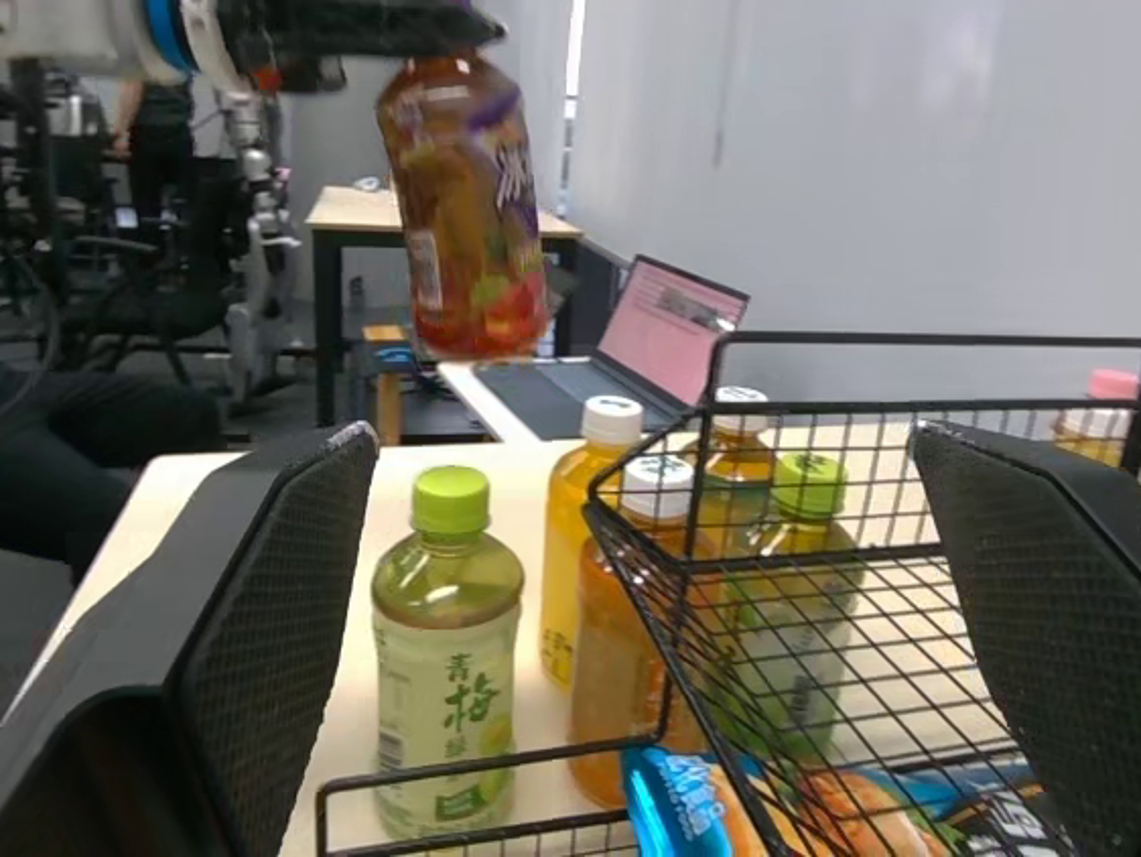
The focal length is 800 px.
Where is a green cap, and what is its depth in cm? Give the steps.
Position in the image: (809, 490)
Edges: (806, 516), (812, 455)
Size in pixels = sqrt((812 - 806)^2 + (516 - 455)^2) = 61 px
Actual size: about 2.7 cm
Distance = focal length * actual size / size in pixels = 800 * 2.7 / 61 = 35.4 cm
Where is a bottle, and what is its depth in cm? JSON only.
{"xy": [614, 419], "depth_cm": 33.0}
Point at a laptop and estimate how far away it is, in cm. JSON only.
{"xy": [673, 313], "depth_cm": 124.7}
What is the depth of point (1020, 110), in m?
0.803
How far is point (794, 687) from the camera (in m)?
0.335
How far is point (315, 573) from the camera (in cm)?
8.0
